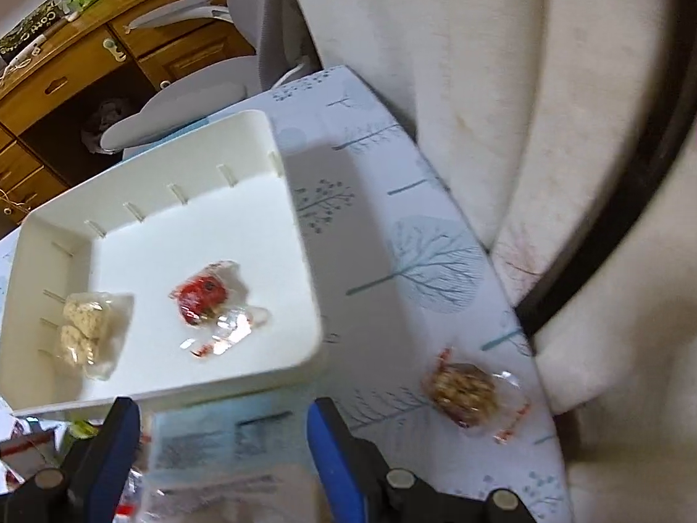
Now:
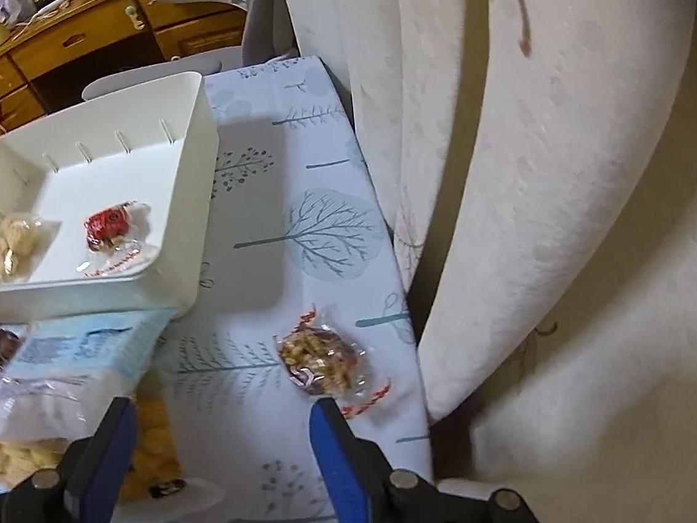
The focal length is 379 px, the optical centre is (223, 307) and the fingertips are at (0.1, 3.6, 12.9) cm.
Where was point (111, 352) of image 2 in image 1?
[284, 444]
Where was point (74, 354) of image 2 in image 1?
[233, 452]
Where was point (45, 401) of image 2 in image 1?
[228, 511]
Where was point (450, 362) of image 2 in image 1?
[592, 375]
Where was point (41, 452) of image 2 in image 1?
out of view
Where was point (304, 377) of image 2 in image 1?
[461, 414]
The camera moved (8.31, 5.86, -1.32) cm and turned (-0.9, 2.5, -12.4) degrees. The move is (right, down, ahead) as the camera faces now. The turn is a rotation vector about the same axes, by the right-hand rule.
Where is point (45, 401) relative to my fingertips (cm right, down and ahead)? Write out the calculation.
Same point in image 1: (228, 511)
Lens distortion: too large to triangulate
Estimated depth: about 22.6 cm
Right of the camera: about -11.8 cm
Down from the camera: about 6.2 cm
Offset = (right, down, depth) - fingertips = (-11.8, 6.2, 22.6) - (0.1, 3.6, 12.9) = (-11.9, 2.6, 9.7) cm
Is that point where the fingertips would close? no
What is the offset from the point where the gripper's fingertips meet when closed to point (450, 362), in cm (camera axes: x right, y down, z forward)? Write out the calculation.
Same point in image 1: (592, 375)
Lens distortion: too large to triangulate
Estimated depth: about 17.5 cm
Right of the camera: about 12.2 cm
Down from the camera: about 2.9 cm
Offset = (right, down, depth) - fingertips = (12.2, 2.9, 17.5) - (0.1, 3.6, 12.9) = (12.1, -0.7, 4.6) cm
Is that point where the fingertips would close? no
